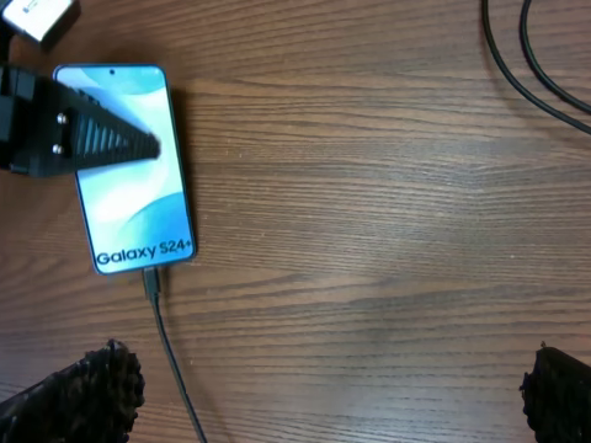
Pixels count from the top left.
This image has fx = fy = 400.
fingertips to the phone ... 283 mm.
